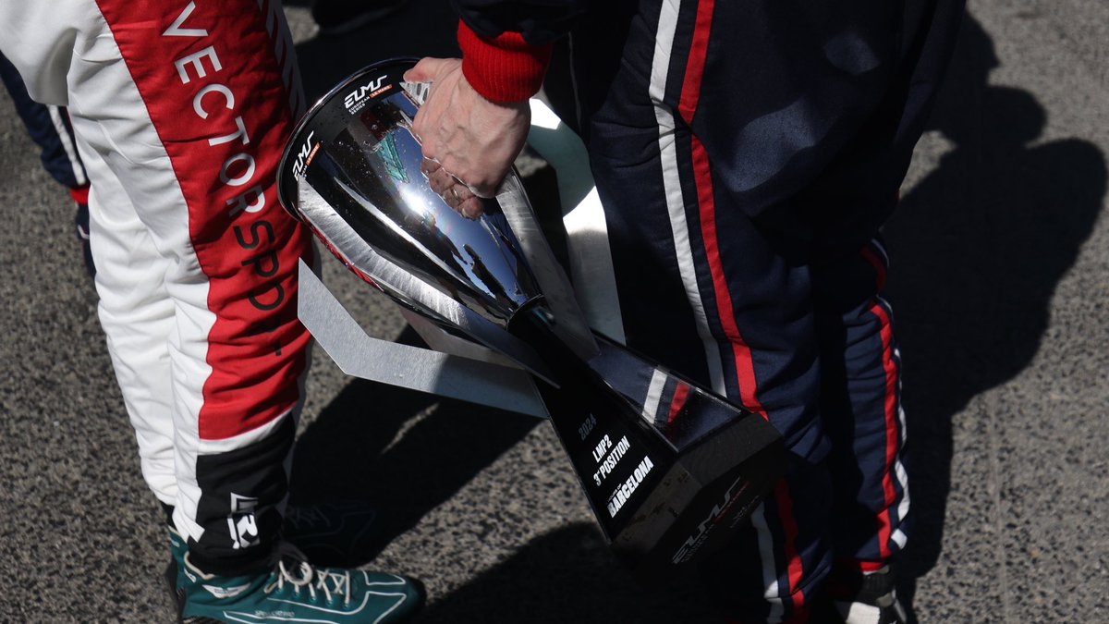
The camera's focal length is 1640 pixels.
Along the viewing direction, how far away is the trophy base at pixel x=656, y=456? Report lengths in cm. 155 cm
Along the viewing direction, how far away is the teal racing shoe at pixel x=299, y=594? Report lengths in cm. 200 cm
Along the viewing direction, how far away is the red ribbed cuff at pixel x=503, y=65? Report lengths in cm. 149 cm
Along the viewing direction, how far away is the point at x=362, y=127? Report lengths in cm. 163 cm
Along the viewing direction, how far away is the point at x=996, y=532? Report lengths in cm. 214 cm
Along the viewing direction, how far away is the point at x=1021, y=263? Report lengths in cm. 258 cm
